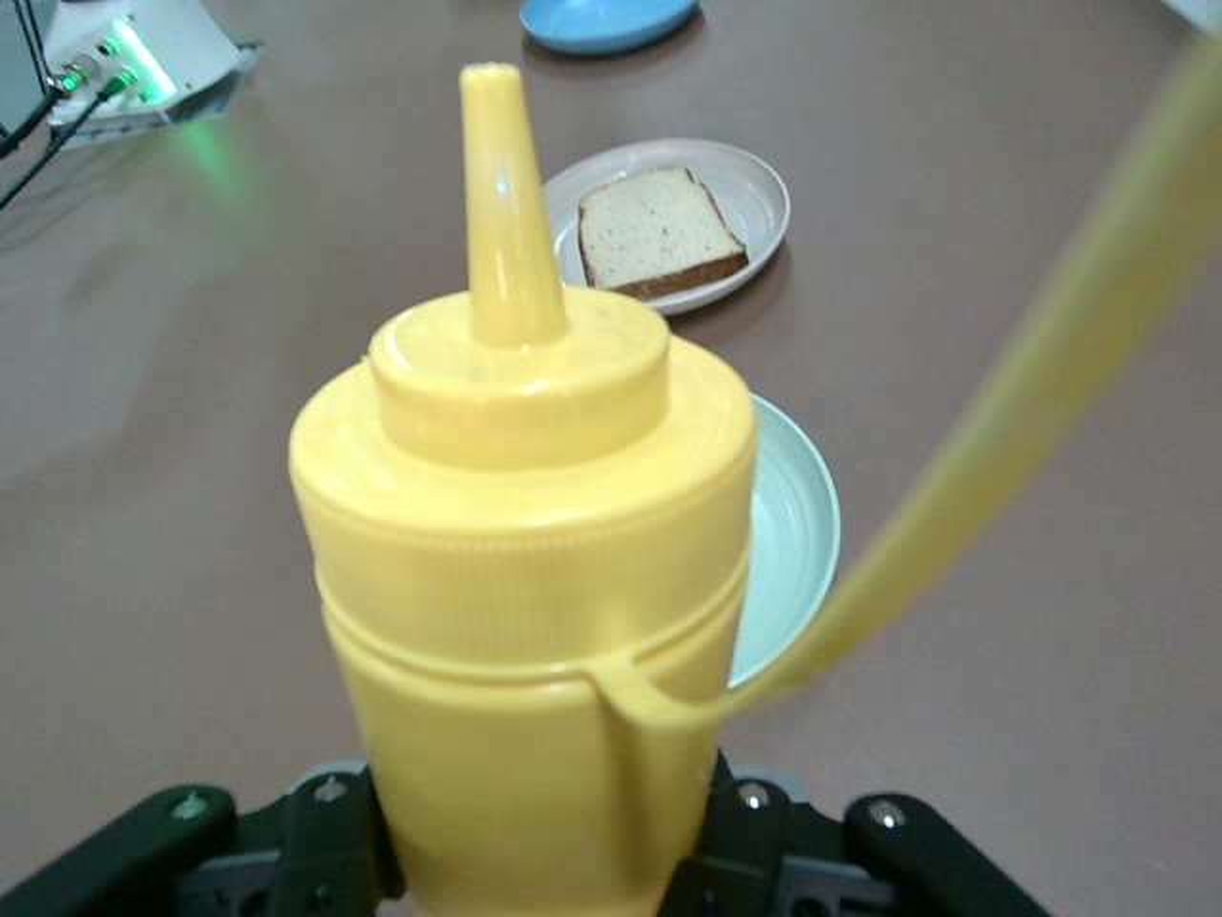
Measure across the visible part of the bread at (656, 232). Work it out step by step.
Real span ≈ 10.3 cm
Edge pixels: (581, 254), (720, 214)
Span in pixels = sqrt((720 - 581)^2 + (254 - 214)^2) = 145 px
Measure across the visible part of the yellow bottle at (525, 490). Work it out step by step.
Real span ≈ 5.0 cm
Edge pixels: (296, 490), (749, 490)
Span in pixels = 749 - 296 = 453 px
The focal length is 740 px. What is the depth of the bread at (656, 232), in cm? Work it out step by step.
Distance = focal length * real span / span in pixels = 740 * 10.3 / 145 = 52.6 cm
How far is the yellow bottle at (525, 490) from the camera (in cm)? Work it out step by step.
Distance = focal length * real span / span in pixels = 740 * 5.0 / 453 = 8.2 cm
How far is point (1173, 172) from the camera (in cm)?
45.7
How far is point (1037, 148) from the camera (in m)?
0.54
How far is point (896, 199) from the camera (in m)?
0.53
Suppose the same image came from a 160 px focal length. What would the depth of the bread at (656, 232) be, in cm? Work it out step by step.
Distance = focal length * real span / span in pixels = 160 * 10.3 / 145 = 11.4 cm
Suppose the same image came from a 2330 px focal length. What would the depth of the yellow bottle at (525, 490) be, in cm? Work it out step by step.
Distance = focal length * real span / span in pixels = 2330 * 5.0 / 453 = 25.7 cm
